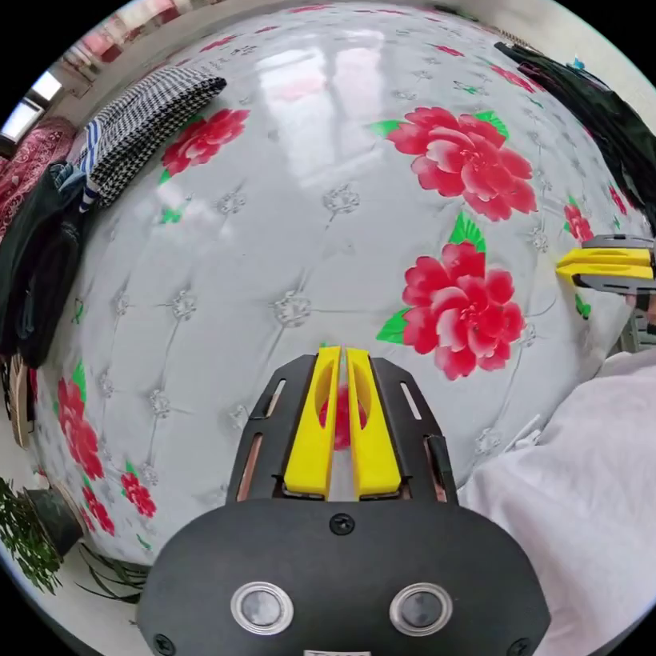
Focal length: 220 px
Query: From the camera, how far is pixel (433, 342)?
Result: That's 7.1 in.
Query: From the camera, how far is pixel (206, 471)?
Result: That's 7.5 in.
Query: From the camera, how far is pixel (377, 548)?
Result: That's 1.4 in.
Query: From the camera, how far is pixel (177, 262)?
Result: That's 8.4 in.
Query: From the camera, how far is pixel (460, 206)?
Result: That's 7.3 in.
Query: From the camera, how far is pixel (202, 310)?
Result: That's 8.1 in.
